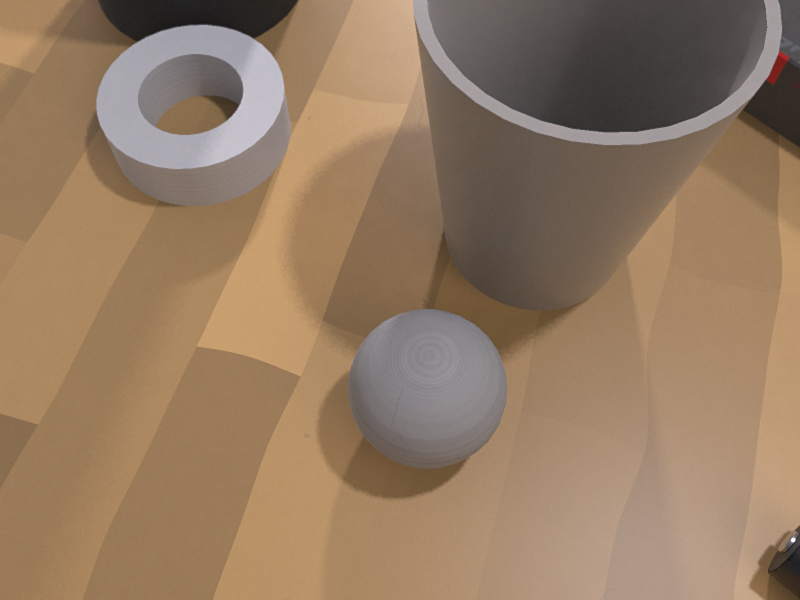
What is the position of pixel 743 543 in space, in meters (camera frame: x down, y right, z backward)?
(0.062, 0.087, -0.218)

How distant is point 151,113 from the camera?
274 millimetres

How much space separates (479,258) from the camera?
23.1cm

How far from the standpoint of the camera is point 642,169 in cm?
17.3

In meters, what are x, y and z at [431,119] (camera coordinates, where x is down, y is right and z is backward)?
(-0.042, 0.007, -0.200)

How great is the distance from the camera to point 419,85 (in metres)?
0.29

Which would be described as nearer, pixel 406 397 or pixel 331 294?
pixel 406 397

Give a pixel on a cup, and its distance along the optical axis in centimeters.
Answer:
(581, 72), 23.8 centimeters

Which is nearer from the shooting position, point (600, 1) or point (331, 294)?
point (600, 1)

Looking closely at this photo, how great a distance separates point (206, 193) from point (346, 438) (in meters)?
0.09

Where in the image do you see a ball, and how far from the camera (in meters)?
[427,388], 0.196 meters

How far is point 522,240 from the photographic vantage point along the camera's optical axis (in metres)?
0.21

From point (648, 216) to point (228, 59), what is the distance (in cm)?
14.1

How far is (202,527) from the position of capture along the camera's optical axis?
21.9 cm

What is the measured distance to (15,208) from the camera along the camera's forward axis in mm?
264

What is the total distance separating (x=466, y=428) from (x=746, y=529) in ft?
0.27

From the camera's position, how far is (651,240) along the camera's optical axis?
0.852 ft

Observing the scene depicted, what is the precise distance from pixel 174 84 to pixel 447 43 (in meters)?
0.11

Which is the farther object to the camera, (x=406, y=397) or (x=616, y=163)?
(x=406, y=397)
